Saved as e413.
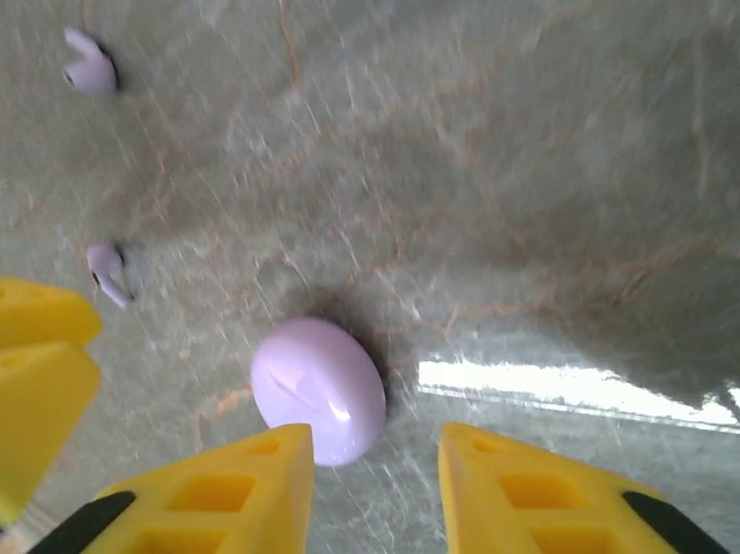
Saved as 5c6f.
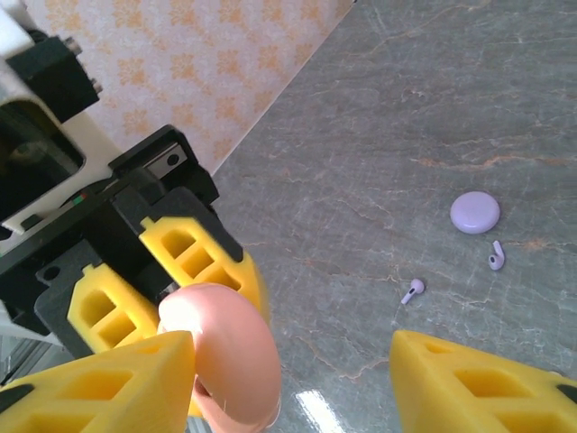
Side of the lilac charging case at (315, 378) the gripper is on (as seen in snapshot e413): right
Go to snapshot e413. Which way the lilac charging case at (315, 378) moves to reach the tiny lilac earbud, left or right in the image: left.
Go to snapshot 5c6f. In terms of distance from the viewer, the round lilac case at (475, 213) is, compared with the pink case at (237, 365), farther.
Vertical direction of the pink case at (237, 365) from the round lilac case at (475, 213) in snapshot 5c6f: down
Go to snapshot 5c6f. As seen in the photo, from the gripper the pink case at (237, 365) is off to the left.
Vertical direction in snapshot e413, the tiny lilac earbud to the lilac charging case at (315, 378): down.
